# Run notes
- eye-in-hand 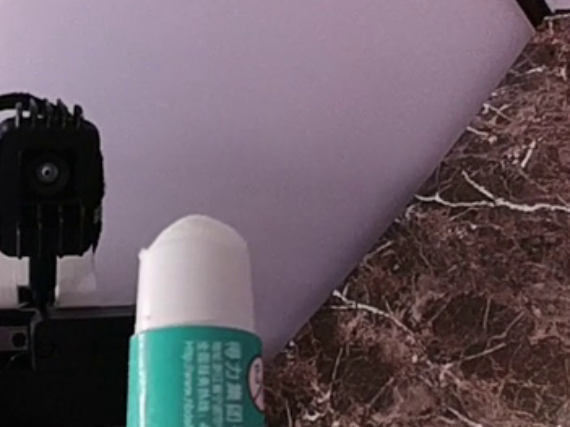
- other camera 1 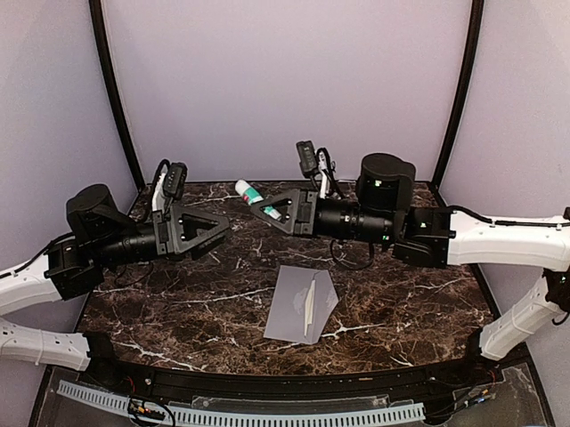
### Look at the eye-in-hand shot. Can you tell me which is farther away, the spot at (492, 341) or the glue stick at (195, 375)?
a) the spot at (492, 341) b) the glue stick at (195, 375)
a

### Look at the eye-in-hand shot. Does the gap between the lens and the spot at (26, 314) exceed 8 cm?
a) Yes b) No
a

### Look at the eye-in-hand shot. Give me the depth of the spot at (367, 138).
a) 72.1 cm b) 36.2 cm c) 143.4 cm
a

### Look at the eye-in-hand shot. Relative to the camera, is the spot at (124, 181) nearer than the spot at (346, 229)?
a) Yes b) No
a

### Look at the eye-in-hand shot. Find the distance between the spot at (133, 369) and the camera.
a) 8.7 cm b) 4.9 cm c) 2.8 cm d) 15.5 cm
a

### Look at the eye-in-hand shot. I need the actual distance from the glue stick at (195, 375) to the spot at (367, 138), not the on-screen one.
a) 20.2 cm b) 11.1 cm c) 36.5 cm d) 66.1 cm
d

